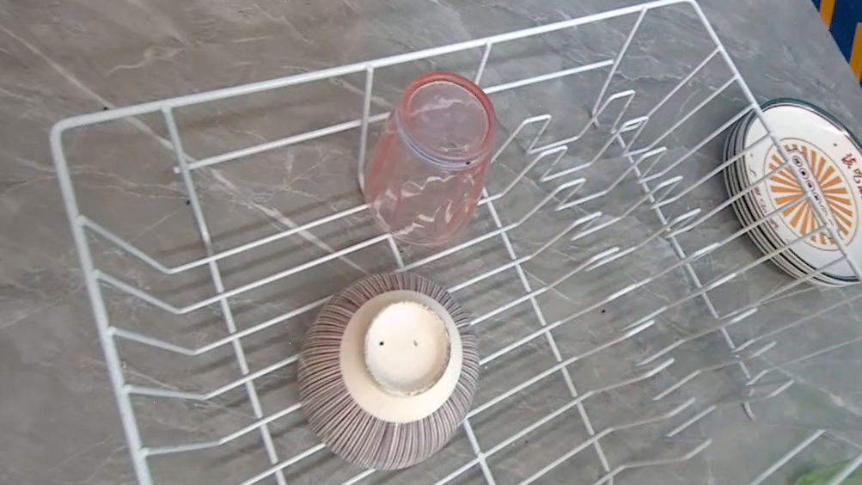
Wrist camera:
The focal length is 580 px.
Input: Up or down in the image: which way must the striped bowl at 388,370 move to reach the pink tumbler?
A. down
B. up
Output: B
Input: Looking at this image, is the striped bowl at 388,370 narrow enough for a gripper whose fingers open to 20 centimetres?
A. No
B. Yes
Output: B
